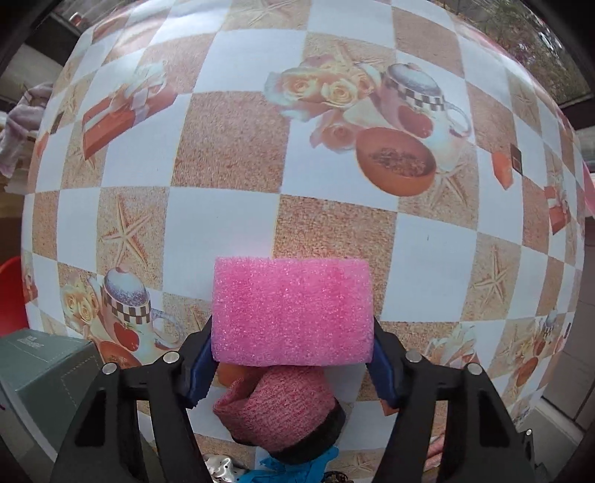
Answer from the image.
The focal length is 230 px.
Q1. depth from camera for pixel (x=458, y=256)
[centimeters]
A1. 11.7 cm.

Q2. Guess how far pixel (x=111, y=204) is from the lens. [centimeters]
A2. 11.6 cm.

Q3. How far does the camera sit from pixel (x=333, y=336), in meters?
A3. 0.086 m.

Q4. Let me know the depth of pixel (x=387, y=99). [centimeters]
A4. 10.8 cm.

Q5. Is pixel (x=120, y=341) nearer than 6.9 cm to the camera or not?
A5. No.

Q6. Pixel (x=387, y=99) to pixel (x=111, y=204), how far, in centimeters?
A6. 19.1 cm.

